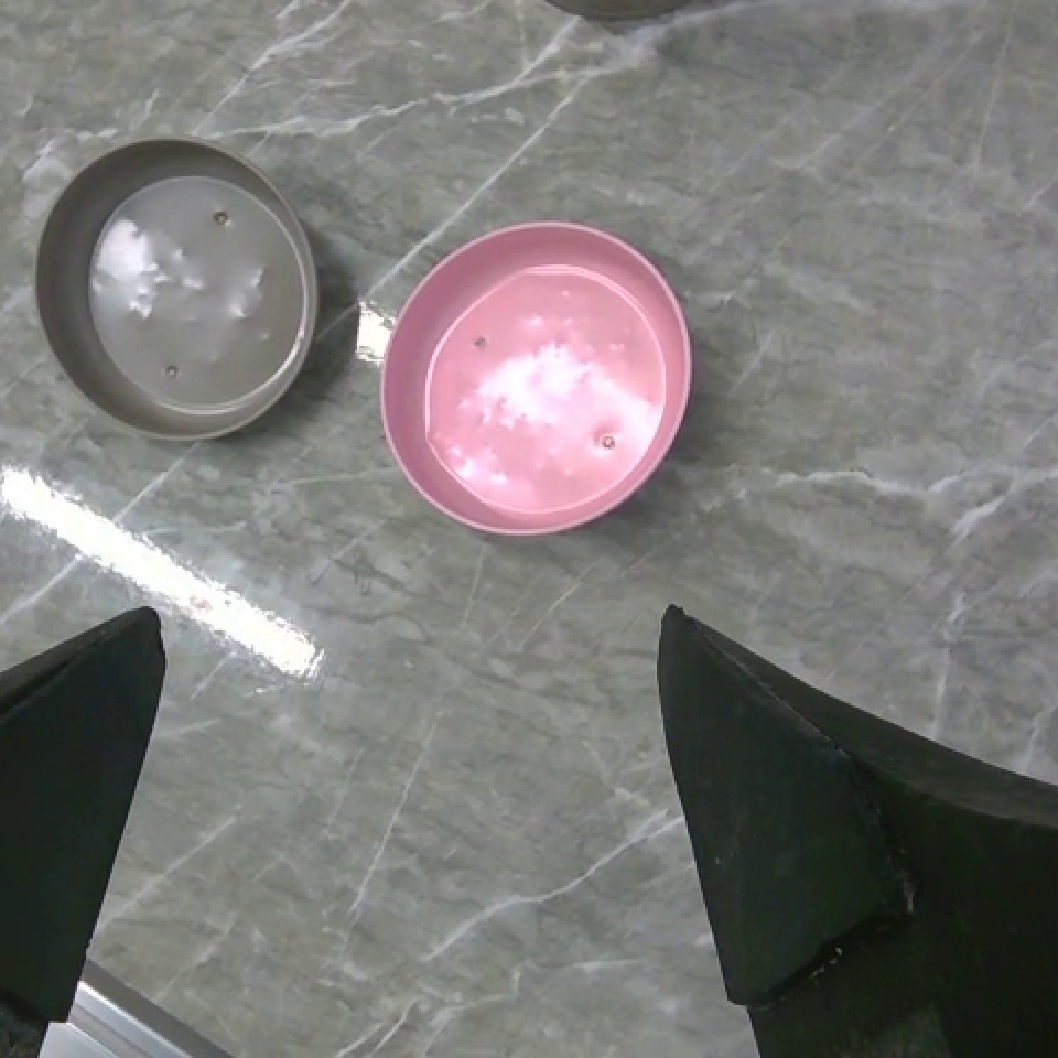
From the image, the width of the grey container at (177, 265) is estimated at 0.112 m.
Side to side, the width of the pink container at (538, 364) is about 0.111 m.
